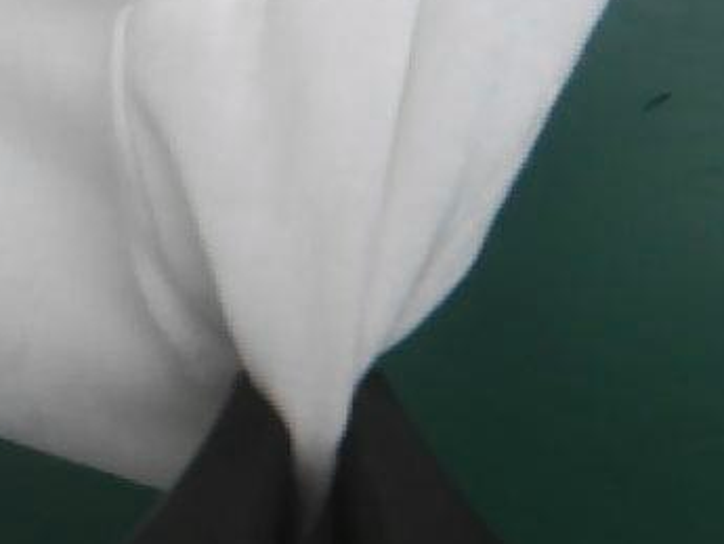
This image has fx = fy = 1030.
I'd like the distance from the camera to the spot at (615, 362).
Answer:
Roughly 219 mm from the viewpoint.
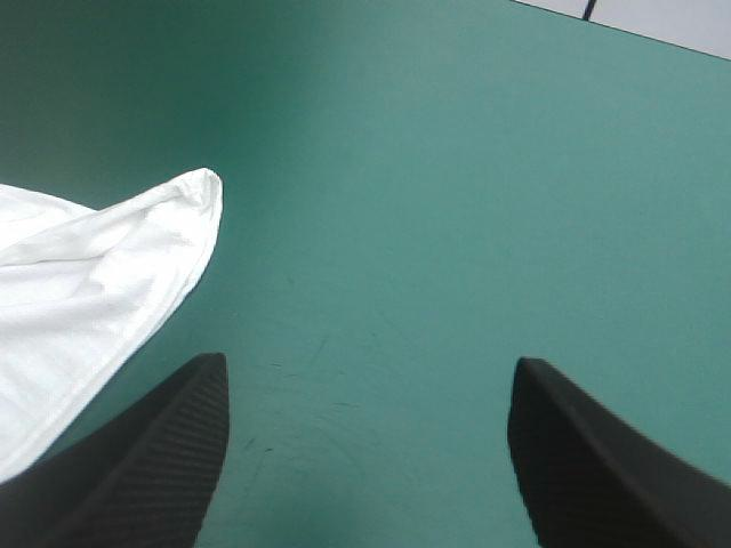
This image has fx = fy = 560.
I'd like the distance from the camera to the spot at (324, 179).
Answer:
Roughly 475 mm from the viewpoint.
